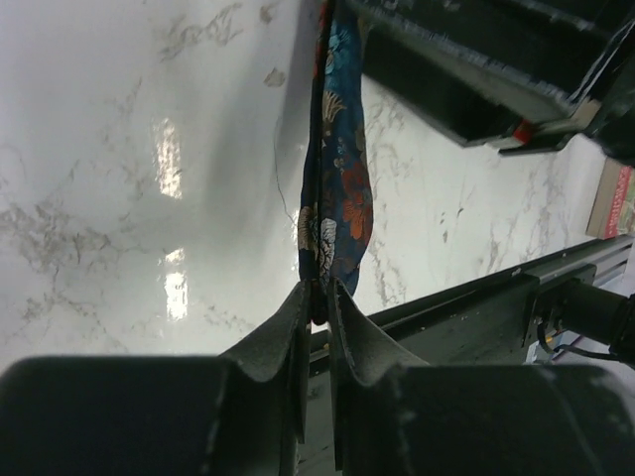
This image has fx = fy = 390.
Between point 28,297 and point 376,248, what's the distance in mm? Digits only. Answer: 180
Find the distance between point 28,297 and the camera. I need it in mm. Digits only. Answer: 138
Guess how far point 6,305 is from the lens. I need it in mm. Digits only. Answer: 135
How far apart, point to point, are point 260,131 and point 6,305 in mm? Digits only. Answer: 118
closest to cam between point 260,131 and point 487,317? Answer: point 260,131
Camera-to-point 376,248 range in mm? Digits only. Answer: 250
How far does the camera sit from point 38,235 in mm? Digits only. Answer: 135
